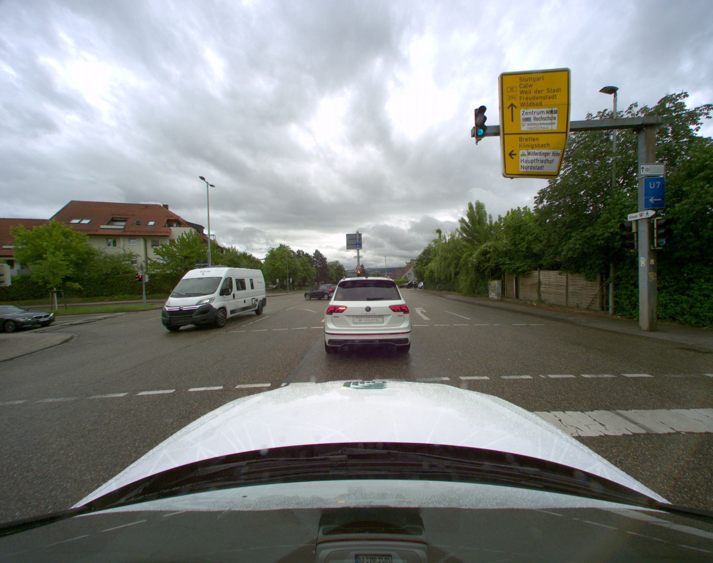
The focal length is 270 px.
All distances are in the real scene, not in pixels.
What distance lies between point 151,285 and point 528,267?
3888 cm

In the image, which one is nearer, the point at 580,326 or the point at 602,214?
the point at 580,326

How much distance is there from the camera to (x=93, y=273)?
1200 inches

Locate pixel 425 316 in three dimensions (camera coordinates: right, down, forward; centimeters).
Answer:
(272, 156, 1137)

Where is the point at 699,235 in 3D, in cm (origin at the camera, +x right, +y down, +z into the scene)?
(927, -120, 731)

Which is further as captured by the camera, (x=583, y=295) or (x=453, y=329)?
(x=583, y=295)

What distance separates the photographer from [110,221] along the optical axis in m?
38.9

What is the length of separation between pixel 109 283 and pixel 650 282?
45.6 meters

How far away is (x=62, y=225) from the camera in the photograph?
104 ft

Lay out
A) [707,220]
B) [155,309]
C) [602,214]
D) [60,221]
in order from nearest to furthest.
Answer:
[707,220], [602,214], [155,309], [60,221]

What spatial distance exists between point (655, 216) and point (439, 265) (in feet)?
74.0

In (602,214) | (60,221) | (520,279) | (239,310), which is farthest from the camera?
(60,221)

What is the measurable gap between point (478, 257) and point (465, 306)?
4.45 metres

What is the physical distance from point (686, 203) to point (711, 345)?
11.6 feet

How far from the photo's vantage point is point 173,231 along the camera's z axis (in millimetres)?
39089

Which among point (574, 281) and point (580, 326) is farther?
point (574, 281)

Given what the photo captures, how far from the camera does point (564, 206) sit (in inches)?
453

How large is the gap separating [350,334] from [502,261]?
1566 centimetres

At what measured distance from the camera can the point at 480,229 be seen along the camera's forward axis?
2120 cm

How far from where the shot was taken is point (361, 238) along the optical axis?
34389 mm

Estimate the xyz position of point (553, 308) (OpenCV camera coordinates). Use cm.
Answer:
(966, 141, 1343)

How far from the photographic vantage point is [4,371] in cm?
566

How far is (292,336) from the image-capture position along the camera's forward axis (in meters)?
7.65
